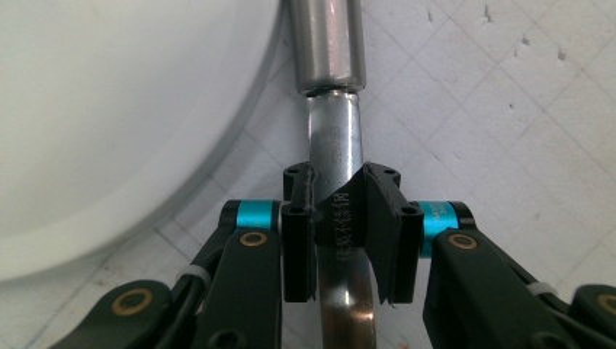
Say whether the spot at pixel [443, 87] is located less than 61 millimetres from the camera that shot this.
nope

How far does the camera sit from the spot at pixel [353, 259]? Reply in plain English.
The depth is 84 millimetres.

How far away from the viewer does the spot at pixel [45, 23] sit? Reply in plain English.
Around 97 millimetres.

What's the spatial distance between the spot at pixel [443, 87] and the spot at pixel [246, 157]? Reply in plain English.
73 millimetres or so.

